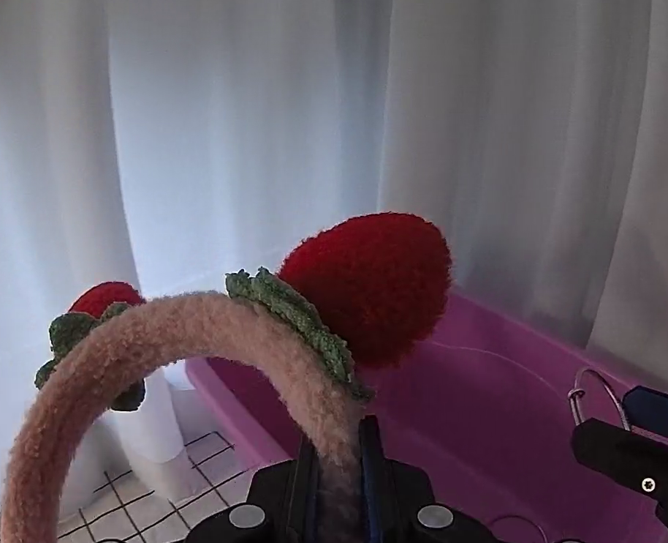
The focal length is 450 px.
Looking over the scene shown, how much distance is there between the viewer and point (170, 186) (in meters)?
0.348

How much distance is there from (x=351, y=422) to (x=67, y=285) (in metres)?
0.292

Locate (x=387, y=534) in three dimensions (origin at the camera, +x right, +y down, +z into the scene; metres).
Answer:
(0.010, 0.048, 0.072)

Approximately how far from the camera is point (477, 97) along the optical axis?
413 mm

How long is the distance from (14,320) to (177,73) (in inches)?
8.98

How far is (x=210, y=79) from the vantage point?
32.9 centimetres

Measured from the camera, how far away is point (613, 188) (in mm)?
339

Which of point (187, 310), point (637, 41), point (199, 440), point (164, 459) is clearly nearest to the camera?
point (187, 310)

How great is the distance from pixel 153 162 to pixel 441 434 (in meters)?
0.399

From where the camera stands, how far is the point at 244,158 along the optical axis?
0.370 m

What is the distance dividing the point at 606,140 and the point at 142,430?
46.9 cm

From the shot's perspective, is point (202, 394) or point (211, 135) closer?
point (202, 394)

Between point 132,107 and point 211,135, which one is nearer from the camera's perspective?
point 132,107

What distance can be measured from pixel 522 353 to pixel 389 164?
0.718 ft

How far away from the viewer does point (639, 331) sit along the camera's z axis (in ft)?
1.076

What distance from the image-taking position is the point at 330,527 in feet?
0.301

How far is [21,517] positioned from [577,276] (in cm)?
44.3

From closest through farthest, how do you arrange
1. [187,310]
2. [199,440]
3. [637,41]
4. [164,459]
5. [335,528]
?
[335,528], [187,310], [637,41], [164,459], [199,440]

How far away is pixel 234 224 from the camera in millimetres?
396

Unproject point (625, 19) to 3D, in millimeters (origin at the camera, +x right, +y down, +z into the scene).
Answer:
(229, -209, 262)

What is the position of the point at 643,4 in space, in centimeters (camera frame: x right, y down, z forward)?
(24.1, -22.1, 24.6)

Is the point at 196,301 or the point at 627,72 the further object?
the point at 627,72

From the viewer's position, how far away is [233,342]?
0.118 meters
